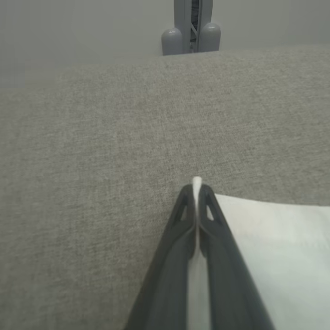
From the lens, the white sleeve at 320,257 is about 9.0 cm away.
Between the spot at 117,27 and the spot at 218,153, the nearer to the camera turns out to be the spot at 218,153.
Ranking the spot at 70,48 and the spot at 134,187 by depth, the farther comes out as the spot at 70,48.
